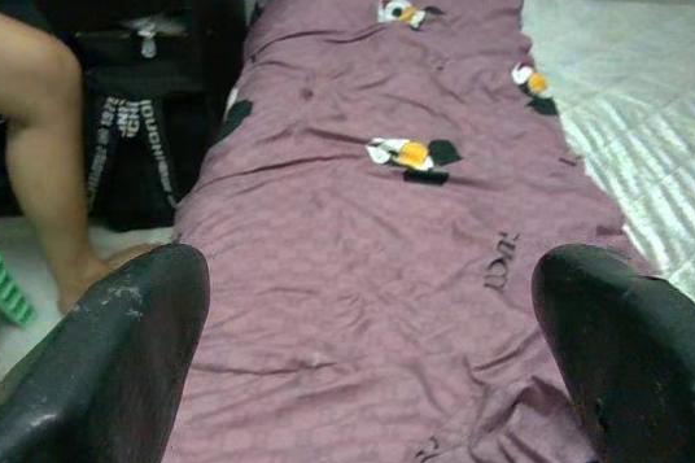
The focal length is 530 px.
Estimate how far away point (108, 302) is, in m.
0.069
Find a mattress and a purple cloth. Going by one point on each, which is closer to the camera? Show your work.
Mattress: pixel (650, 77), depth ≈ 92.1 cm
Purple cloth: pixel (372, 365), depth ≈ 45.6 cm
Comparison: 45.6 < 92.1
Closer: purple cloth
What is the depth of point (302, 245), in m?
0.576
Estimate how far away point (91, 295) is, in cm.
7.2
